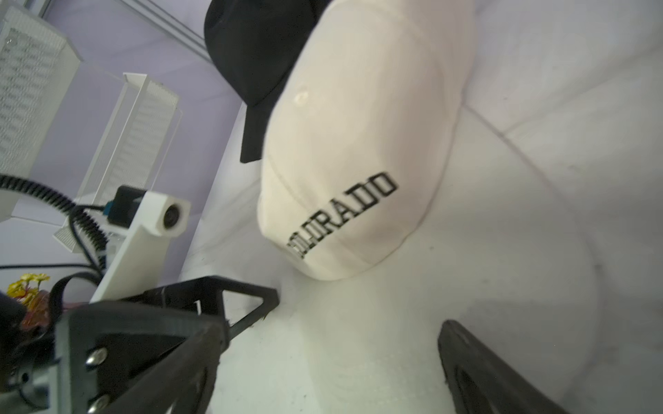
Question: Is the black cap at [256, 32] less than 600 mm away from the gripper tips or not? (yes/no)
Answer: yes

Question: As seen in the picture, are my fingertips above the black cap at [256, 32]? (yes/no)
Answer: no

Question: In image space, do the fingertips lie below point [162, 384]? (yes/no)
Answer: no

